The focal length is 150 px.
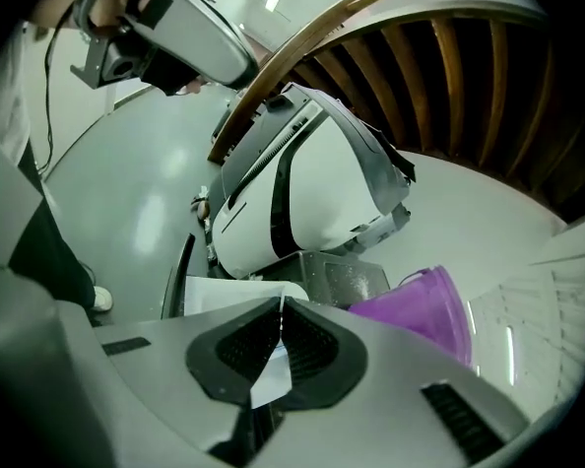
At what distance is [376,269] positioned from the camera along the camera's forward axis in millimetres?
479

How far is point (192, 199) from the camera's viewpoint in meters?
0.937

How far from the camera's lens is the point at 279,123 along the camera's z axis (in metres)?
0.458

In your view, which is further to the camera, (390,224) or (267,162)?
(390,224)

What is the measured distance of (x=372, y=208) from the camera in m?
0.421

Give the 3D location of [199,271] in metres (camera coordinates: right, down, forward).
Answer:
(-0.529, 0.221, 0.755)

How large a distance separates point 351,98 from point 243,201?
1.362 metres

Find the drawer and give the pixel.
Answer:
(228, 296)

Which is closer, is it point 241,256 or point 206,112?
point 241,256

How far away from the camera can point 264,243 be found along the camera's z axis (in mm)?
525

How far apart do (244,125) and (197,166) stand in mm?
556

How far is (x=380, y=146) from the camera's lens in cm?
35.5

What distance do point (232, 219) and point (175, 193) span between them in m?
0.681

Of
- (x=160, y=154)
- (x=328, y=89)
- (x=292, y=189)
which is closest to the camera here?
(x=292, y=189)

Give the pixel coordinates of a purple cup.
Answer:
(419, 306)

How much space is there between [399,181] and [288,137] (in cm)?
38.2

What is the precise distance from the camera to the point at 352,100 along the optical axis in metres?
1.001

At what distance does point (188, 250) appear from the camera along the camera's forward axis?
0.414 feet

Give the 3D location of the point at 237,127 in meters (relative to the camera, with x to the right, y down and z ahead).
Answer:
(-0.481, -0.942, 1.084)
